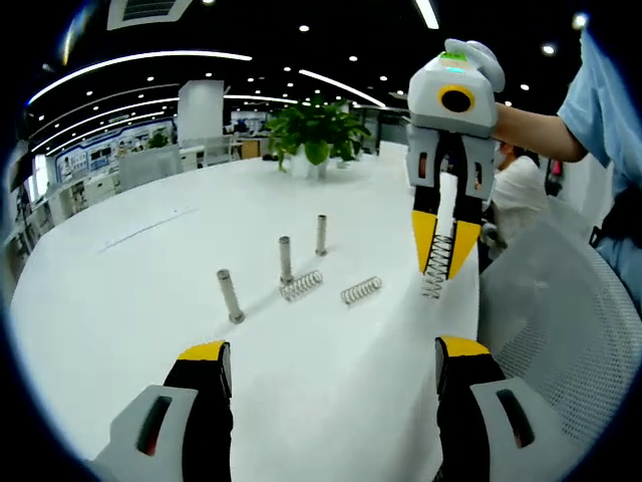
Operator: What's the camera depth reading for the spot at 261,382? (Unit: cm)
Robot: 14.0
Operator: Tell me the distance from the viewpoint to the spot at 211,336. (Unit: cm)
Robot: 16.9
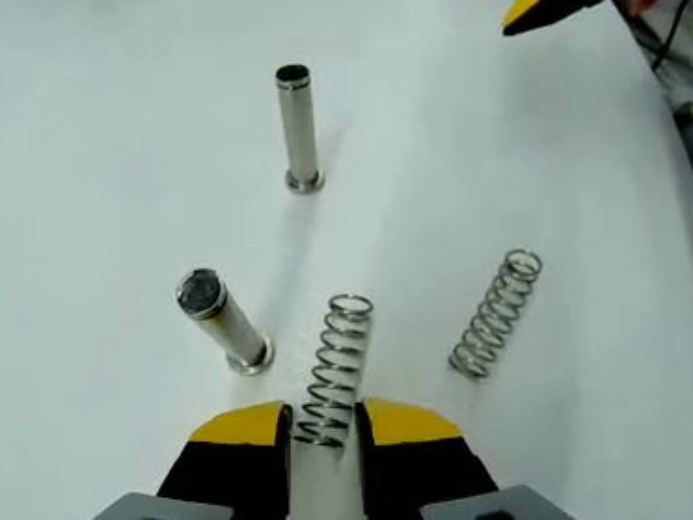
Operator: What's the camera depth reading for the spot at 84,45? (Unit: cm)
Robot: 23.9
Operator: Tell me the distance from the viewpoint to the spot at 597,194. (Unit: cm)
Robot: 17.5
